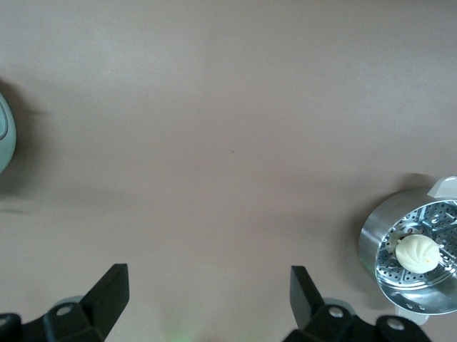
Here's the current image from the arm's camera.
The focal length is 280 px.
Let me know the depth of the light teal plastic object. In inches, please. 19.9
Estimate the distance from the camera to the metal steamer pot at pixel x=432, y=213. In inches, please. 21.4
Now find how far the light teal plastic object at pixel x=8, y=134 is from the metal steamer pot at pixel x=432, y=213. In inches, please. 32.5
